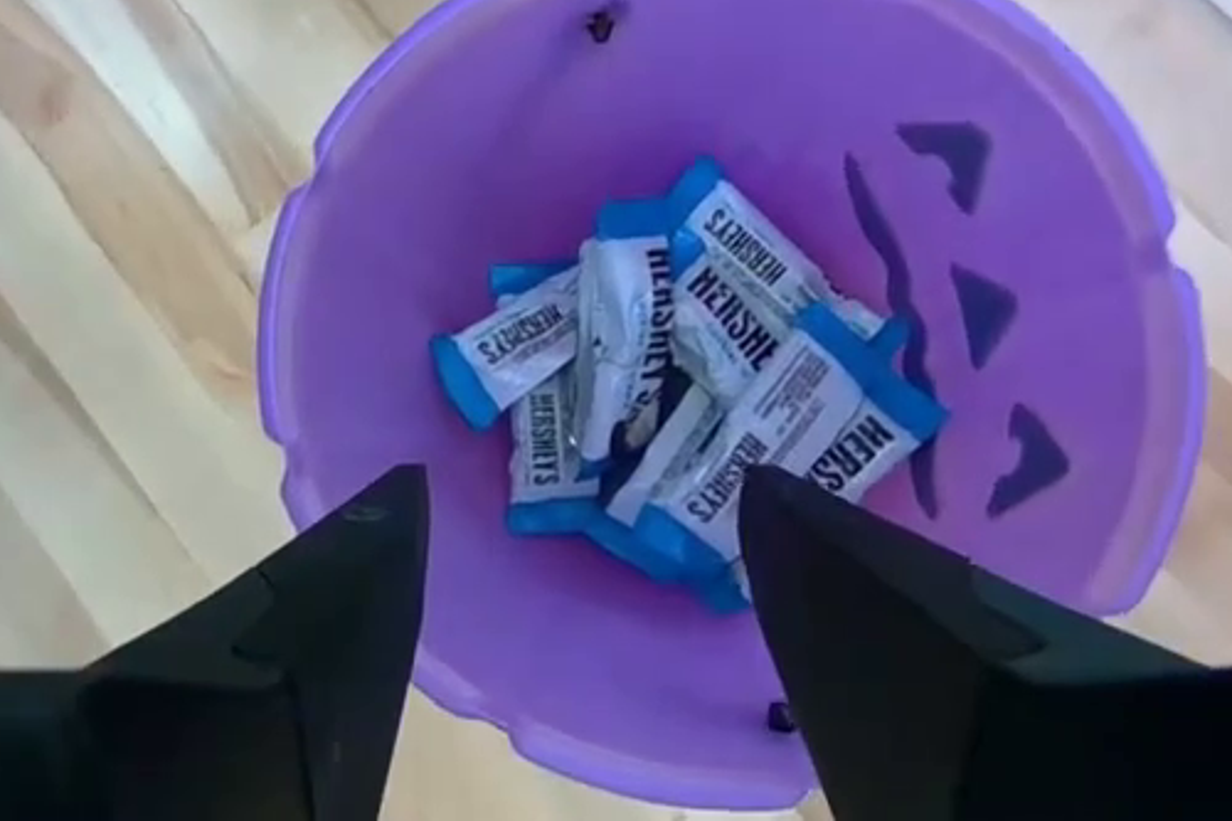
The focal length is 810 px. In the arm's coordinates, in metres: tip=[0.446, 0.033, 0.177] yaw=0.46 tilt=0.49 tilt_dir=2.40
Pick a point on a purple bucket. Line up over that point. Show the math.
Purple bucket: at (903, 117)
Where the gripper would land: (651, 473)
Offset right in the image ≈ 0.063 m
Offset up in the image ≈ 0.086 m
Image right, in the arm's axes = (cos(yaw), sin(yaw)) = (cos(0.46), sin(0.46)) = (0.896, 0.444)
Image up, in the arm's axes = (-sin(yaw), cos(yaw)) = (-0.444, 0.896)
Move = offset right * image right + offset up * image up = 0.063 * (0.896, 0.444) + 0.086 * (-0.444, 0.896) = (0.018, 0.105) m
New position = tip + move = (0.446, 0.033) + (0.018, 0.105) = (0.464, 0.138) m
Length of the move = sqrt(0.018^2 + 0.105^2) = 0.107 m
Already lined up (within 0.02 m)? 0.107 >= 0.02, so no
